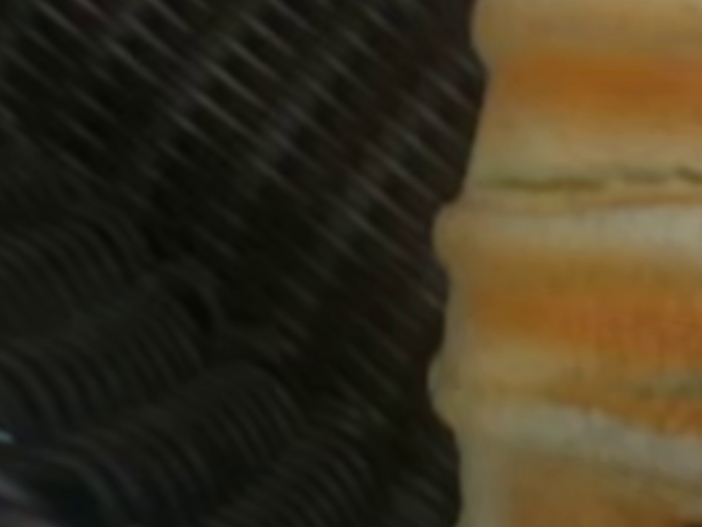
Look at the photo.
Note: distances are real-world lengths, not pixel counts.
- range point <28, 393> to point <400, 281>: 8.3 centimeters
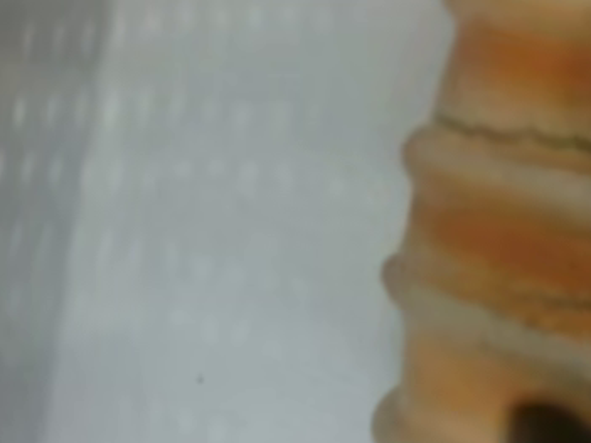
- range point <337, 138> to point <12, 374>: 6.6 centimeters
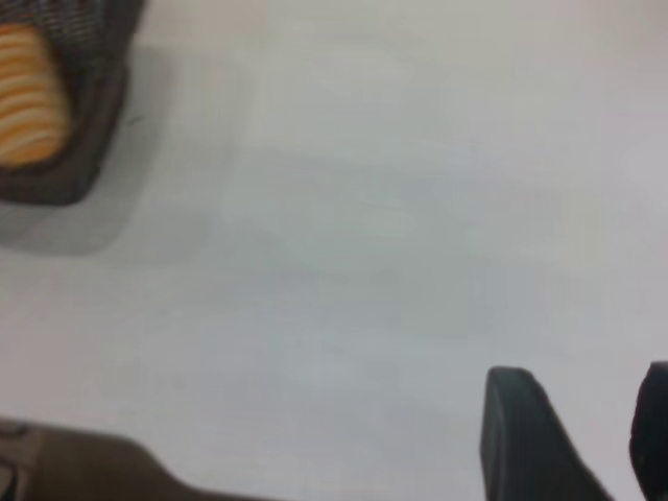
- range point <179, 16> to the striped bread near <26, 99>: 18.9 centimeters
